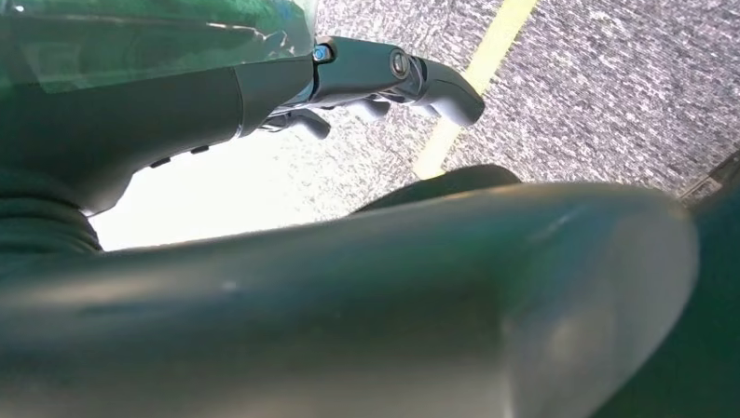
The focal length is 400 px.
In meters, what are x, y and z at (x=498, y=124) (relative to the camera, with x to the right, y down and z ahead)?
(0.192, -0.127, 0.606)

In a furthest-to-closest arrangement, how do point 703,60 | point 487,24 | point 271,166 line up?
point 271,166 > point 487,24 > point 703,60

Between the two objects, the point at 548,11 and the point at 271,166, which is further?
the point at 271,166

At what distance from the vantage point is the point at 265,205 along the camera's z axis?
3.676 feet

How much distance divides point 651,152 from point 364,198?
50.1cm

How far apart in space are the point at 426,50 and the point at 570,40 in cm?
23.3

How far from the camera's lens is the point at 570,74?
1.721 ft

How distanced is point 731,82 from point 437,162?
14.99 inches

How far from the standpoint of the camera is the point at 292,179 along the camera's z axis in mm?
1012

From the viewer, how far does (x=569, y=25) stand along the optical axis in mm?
517

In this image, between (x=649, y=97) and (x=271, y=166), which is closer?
(x=649, y=97)

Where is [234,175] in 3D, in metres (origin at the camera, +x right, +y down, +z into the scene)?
(-0.415, -0.102, 1.224)

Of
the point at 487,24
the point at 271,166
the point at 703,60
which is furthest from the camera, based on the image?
the point at 271,166

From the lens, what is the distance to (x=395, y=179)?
0.77m

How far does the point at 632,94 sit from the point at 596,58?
6.3 cm

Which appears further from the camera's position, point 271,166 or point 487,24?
point 271,166

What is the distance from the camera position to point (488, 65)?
0.60 metres

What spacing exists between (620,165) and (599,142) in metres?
0.04

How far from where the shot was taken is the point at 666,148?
46.4cm

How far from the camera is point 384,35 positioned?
737 millimetres

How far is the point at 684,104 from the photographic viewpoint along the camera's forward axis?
1.466 feet

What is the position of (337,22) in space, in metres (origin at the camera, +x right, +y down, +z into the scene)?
(-0.066, -0.378, 0.820)

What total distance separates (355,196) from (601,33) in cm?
51.4
